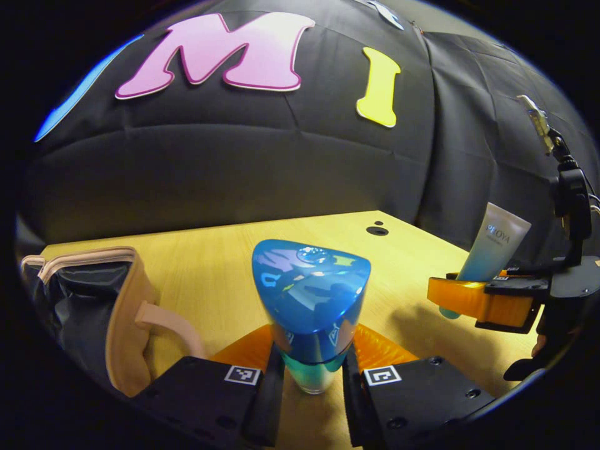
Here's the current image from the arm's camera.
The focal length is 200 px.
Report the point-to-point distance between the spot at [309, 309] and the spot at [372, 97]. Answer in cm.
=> 54.1 centimeters.
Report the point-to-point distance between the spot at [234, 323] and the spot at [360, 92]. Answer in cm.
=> 55.5 centimeters.
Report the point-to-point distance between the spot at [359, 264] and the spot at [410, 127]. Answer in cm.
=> 63.6 centimeters.
